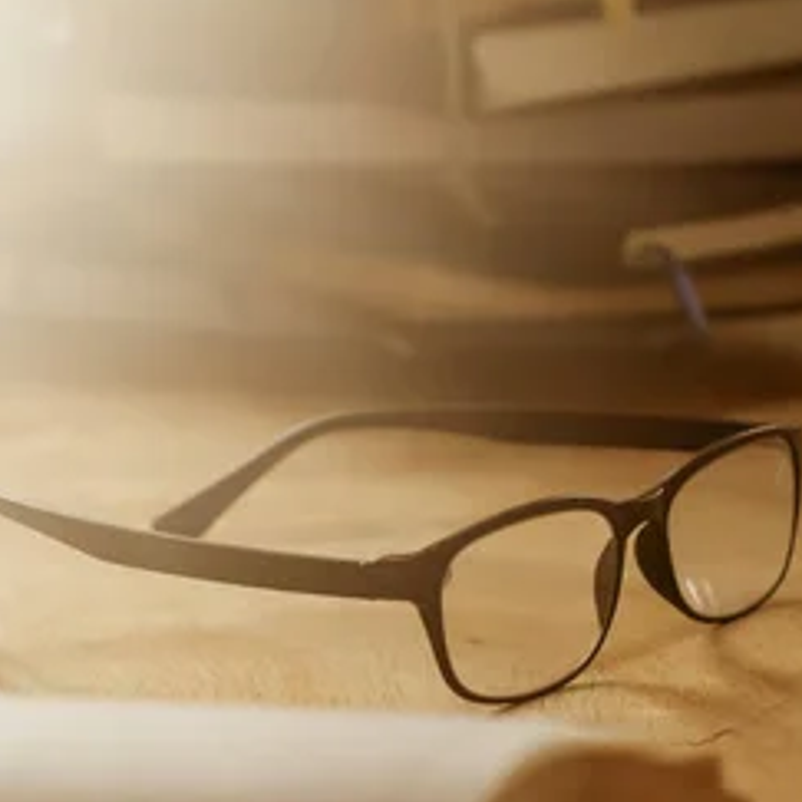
### Check whether the eyeglass lens near <529, 602> measures more than 0.02 m from side to side.
1. Yes 2. No
1.

### What's the distance between the eyeglass lens near <529, 602> and the eyeglass temple arm near <470, 424>?
1. 0.08 m 2. 0.06 m 3. 0.13 m 4. 0.19 m
1.

